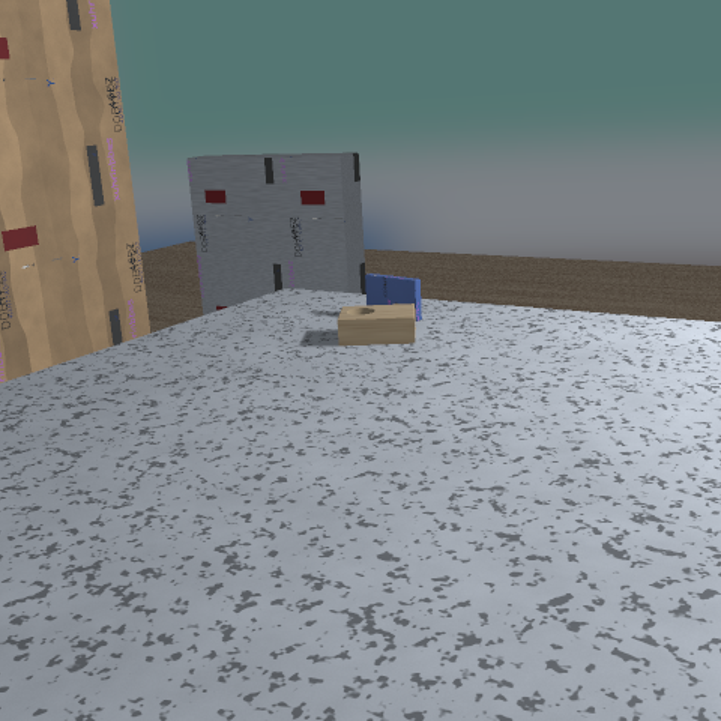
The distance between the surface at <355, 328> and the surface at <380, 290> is 0.117m.
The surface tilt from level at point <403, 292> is 90°.
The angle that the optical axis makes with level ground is 16°.
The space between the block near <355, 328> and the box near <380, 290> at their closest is 0.028m.
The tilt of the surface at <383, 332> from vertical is 0°.
